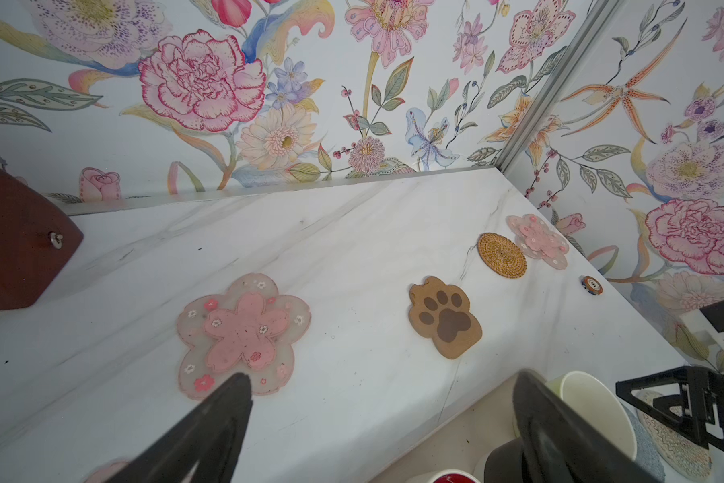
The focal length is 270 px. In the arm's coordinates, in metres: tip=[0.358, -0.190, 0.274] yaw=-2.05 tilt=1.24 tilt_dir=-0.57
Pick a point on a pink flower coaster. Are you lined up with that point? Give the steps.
Pink flower coaster: at (239, 329)
Going straight down, the gripper lands at: (317, 472)
Offset right in the picture ≈ -0.117 m
Offset up in the picture ≈ 0.131 m
Picture right, in the arm's axes = (cos(yaw), sin(yaw)) = (cos(-2.05), sin(-2.05)) = (-0.461, -0.887)
Picture up, in the arm's axes = (-sin(yaw), cos(yaw)) = (0.887, -0.461)
Move = offset right * picture right + offset up * picture up = -0.117 * (-0.461, -0.887) + 0.131 * (0.887, -0.461) = (0.170, 0.043) m
Goal = tip + move = (0.358, -0.190) + (0.170, 0.043) = (0.528, -0.147) m
Distance to move = sqrt(0.170^2 + 0.043^2) = 0.175 m
Lined up (within 0.02 m)? 0.175 >= 0.02, so no
